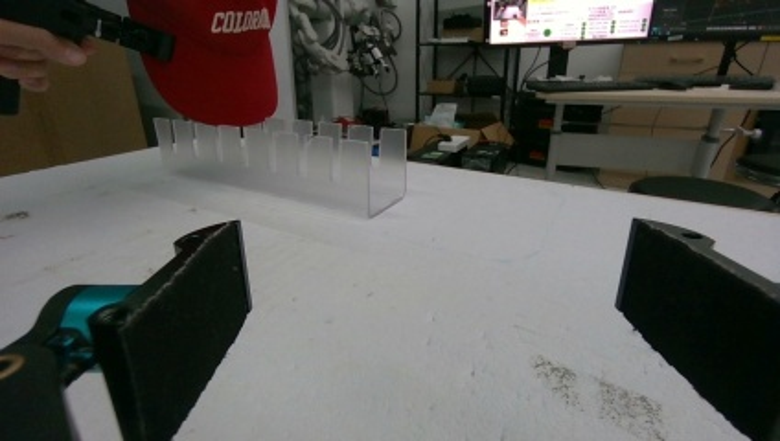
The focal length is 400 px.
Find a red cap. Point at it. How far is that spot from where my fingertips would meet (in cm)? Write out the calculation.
Where the fingertips would meet: at (421, 243), depth ≈ 11.2 cm
Red cap: at (216, 81), depth ≈ 38.8 cm
Ahead = object depth − fingertip depth = 38.8 − 11.2 = 27.6 cm
Right of the fingertips ≈ -17.8 cm
Down from the fingertips ≈ -14.1 cm
Distance = √(ahead² + right² + down²) = √(27.6² + (-17.8)² + (-14.1)²) = 35.7 cm
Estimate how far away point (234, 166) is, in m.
0.417
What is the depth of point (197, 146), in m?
0.438
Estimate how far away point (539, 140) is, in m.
2.757
